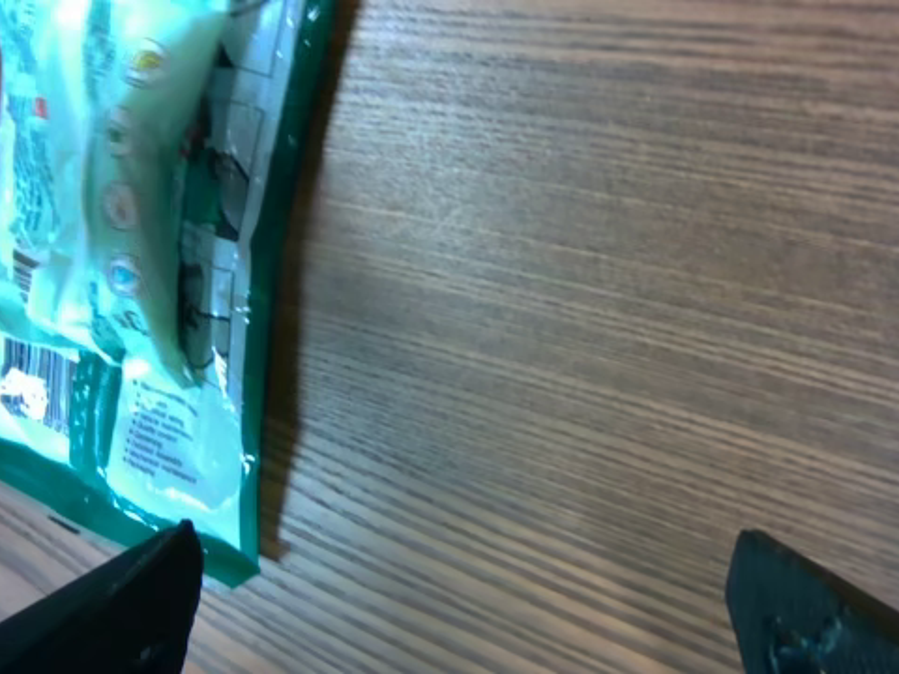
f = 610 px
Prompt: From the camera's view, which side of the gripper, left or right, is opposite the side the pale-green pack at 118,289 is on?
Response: Right.

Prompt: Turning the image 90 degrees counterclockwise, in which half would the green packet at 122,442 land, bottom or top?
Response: Bottom.

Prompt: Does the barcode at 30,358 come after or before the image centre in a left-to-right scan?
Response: Before.

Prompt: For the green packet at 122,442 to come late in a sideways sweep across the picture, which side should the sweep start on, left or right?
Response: Right.

